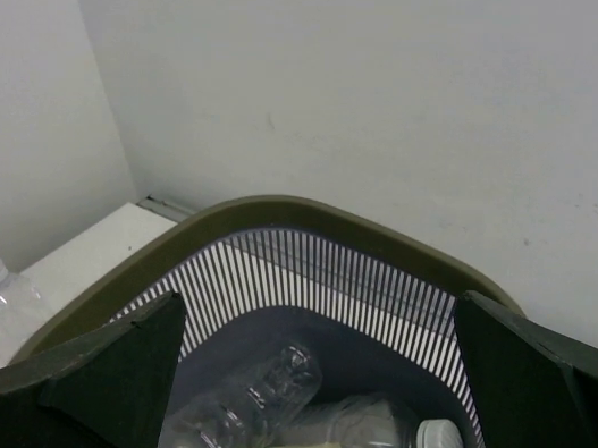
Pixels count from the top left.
1. quick check: the surface at (589, 44) or the surface at (439, 319) closer to cam? Use a full sentence.
Between the surface at (589, 44) and the surface at (439, 319), the one closer to the camera is the surface at (439, 319).
2. How far is the surface at (117, 120) from where the picture was taken? Roughly is fine. Use a full sentence.
The camera sees the surface at (117, 120) at a depth of 90 centimeters.
3. Compare the depth of the surface at (243, 222) and the surface at (338, 98); which is closer to the camera? Use a full sentence.
Checking the surface at (243, 222) against the surface at (338, 98), the one with less depth is the surface at (243, 222).
4. How far back from the lens is the surface at (27, 39)? Roughly is fine. Use a full sentence.
The distance from the camera to the surface at (27, 39) is 73 centimeters.
